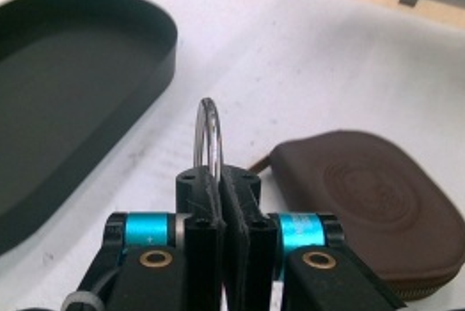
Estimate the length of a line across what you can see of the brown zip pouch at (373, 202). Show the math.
Actual size: about 11.0 cm
Opposite edges: (296, 141), (458, 268)
Apparent size = sqrt((458 - 296)^2 + (268 - 141)^2) = 206 px
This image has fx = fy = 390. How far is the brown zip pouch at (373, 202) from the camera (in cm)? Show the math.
Depth = focal length * actual size / apparent size = 390 * 11.0 / 206 = 20.8 cm
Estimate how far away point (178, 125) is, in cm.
28.5
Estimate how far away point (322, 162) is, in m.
0.230
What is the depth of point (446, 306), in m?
0.208
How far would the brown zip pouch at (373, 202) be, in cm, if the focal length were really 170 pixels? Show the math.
Depth = focal length * actual size / apparent size = 170 * 11.0 / 206 = 9.1 cm
